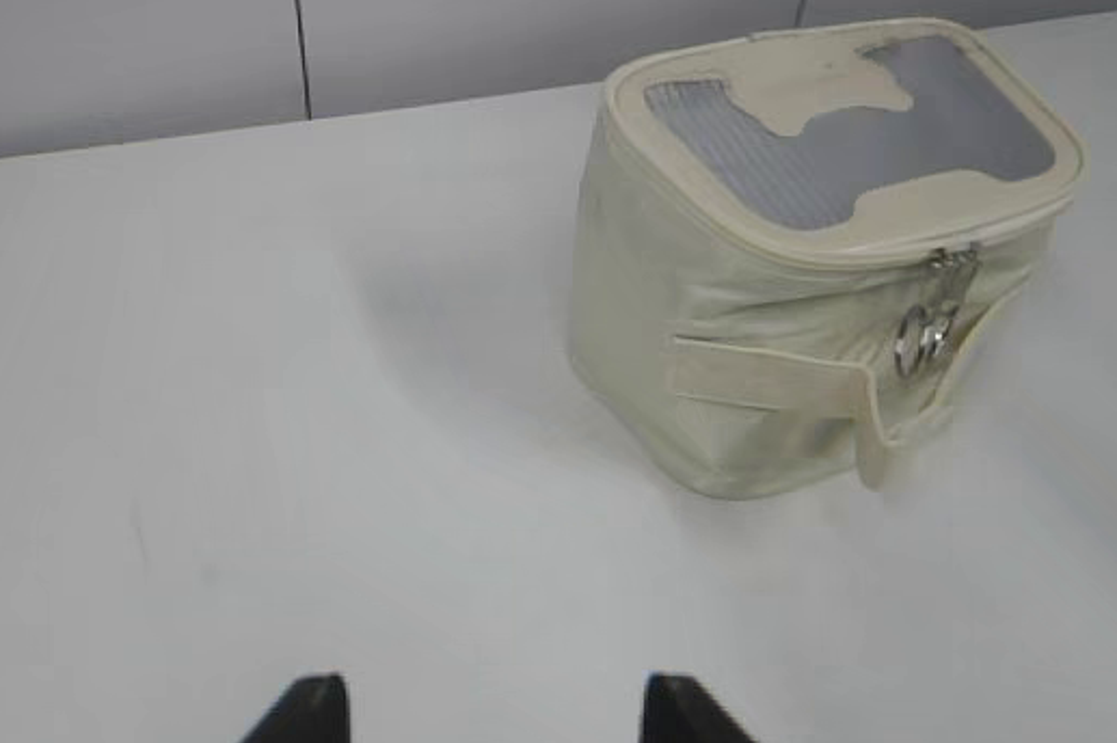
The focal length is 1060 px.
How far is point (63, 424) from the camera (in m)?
0.457
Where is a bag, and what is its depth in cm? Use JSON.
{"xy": [729, 344], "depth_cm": 36.8}
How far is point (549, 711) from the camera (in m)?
0.369
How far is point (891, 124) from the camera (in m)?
0.386
